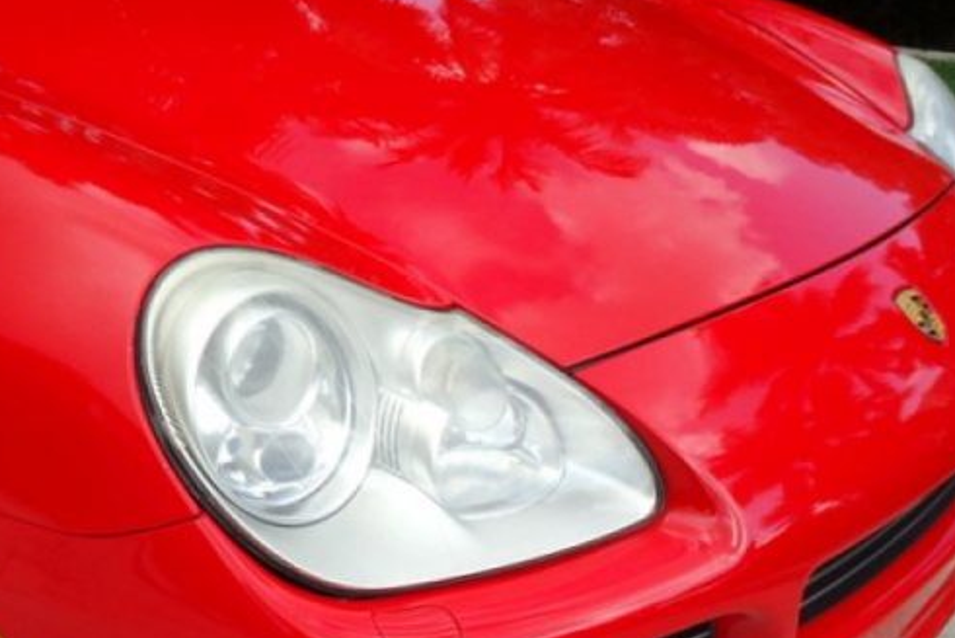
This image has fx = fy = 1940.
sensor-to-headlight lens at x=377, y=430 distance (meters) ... 1.85
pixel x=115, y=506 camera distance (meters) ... 1.76
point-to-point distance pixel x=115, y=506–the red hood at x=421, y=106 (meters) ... 0.74
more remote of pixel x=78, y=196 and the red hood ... red hood
